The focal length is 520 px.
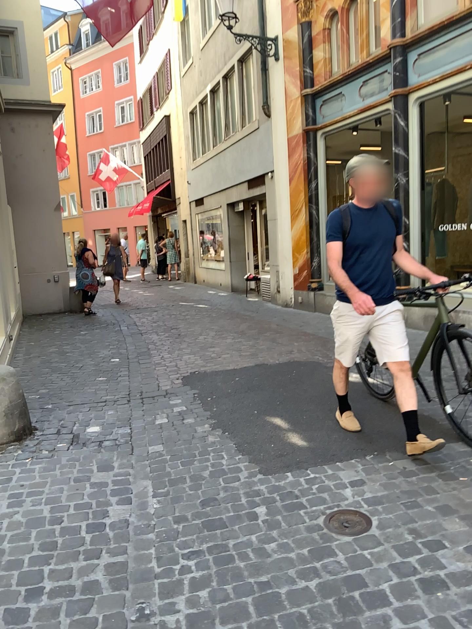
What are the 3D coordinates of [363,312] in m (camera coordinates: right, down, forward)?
(0.67, 0.00, 2.76)

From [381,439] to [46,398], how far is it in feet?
9.21

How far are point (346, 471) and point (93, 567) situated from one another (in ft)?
4.42

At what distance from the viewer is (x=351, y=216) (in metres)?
3.01

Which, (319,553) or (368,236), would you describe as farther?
(368,236)

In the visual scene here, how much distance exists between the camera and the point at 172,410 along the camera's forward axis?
403 centimetres

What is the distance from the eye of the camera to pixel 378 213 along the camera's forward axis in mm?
3055

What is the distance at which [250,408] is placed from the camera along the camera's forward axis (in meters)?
3.94

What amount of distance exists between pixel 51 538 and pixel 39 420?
1.67 meters

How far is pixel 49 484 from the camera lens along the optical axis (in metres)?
2.84

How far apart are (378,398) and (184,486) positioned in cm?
179

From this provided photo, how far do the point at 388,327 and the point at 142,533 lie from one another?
174cm

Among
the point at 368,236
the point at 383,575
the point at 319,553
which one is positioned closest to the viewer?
the point at 383,575

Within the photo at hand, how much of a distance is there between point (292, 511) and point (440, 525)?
641 millimetres

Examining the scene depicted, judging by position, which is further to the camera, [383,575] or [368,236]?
[368,236]

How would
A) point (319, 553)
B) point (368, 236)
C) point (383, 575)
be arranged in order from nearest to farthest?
point (383, 575) → point (319, 553) → point (368, 236)

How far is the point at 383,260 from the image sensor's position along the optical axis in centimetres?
311

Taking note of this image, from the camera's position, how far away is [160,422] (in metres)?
3.76

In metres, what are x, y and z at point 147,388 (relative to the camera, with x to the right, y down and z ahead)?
(-0.80, 0.68, 4.70)

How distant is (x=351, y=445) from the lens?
123 inches

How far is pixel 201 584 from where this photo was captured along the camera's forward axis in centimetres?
200

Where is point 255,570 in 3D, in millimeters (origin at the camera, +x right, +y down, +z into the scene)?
(73, 1010, 2053)
